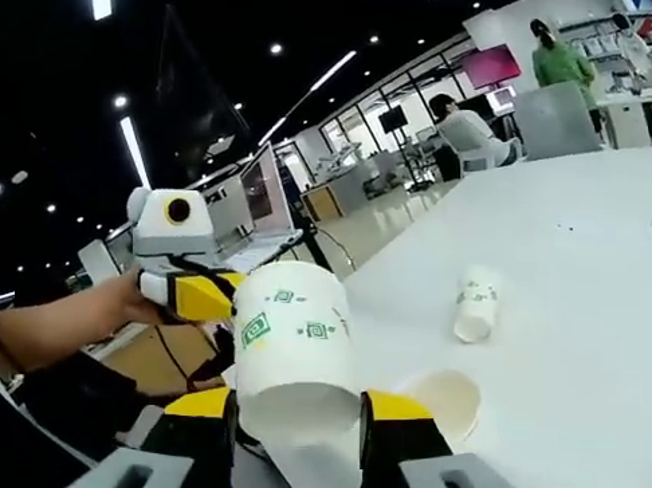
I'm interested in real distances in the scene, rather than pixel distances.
The distance from the spot at column 307, row 199 to the spot at column 344, row 174 is 0.85m.
The image puts the spot at column 507, row 229 at a depth of 0.53m.
Comparing the spot at column 344, row 174 with the spot at column 411, row 485, the nearer to the camera is the spot at column 411, row 485.
Between the spot at column 478, row 374 and the spot at column 348, row 203, the object deeper in the scene is the spot at column 348, row 203.
In this image, the depth of the spot at column 307, row 199 is roughly 5.34m.
From where the picture was taken, the spot at column 417, row 82 is about 4.62m away.
The Euclidean distance from the spot at column 411, row 485 to the spot at column 348, row 203 measures 5.06m.
